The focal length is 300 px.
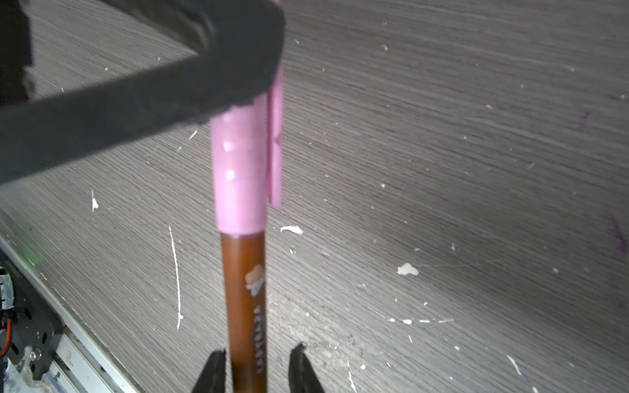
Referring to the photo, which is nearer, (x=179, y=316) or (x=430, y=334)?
(x=430, y=334)

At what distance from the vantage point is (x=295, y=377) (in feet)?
0.272

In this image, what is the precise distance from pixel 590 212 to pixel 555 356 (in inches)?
2.74

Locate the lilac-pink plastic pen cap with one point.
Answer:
(242,175)

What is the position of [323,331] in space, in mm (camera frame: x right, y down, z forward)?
(4, 83, 202)

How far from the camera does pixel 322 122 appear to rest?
211mm

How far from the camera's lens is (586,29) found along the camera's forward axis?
0.597 ft

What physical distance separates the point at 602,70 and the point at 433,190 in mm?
93

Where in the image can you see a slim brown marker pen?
[247, 295]

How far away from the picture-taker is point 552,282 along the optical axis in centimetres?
17.8

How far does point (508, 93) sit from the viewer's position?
188 millimetres

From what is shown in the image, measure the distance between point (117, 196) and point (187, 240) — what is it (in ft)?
0.296

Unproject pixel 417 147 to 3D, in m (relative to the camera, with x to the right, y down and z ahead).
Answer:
(0.060, -0.028, 0.196)

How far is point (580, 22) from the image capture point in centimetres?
18.3

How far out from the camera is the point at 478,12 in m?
0.194

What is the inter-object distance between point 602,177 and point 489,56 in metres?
0.079

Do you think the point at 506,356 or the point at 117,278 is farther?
the point at 117,278

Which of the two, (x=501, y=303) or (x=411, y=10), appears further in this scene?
(x=411, y=10)

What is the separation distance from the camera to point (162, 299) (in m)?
0.235
